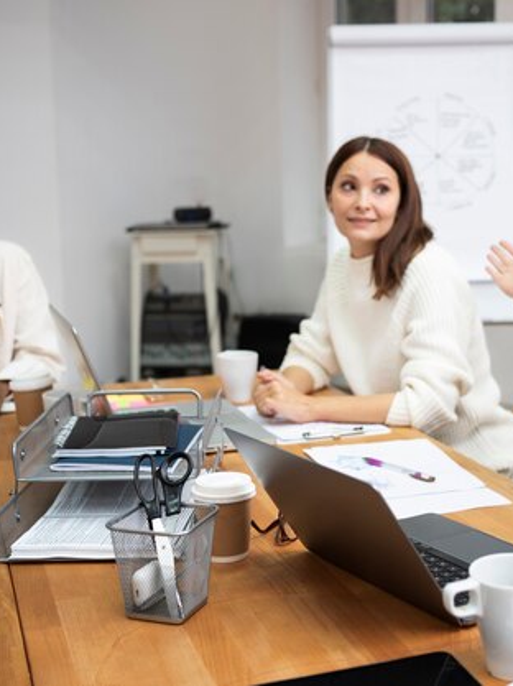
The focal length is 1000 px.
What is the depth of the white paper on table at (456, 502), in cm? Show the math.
Edges: (390, 509), (506, 497)
Real size ~ 17.1 cm
Apparent size = sqrt((506 - 390)**2 + (509 - 497)**2) = 117 px
Depth = focal length * real size / apparent size = 1000 * 17.1 / 117 = 146.2 cm
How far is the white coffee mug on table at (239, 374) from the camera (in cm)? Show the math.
Edges: (236, 349), (236, 405)
Real size ~ 12.2 cm
Apparent size = 405 - 349 = 56 px
Depth = focal length * real size / apparent size = 1000 * 12.2 / 56 = 217.9 cm
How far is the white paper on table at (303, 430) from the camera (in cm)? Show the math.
Edges: (237, 410), (389, 432)
Real size ~ 29.6 cm
Apparent size = sqrt((389 - 237)**2 + (432 - 410)**2) = 154 px
Depth = focal length * real size / apparent size = 1000 * 29.6 / 154 = 192.2 cm
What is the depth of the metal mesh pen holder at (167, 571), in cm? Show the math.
Edges: (182, 507), (182, 623)
Real size ~ 12.7 cm
Apparent size = 623 - 507 = 116 px
Depth = focal length * real size / apparent size = 1000 * 12.7 / 116 = 109.5 cm
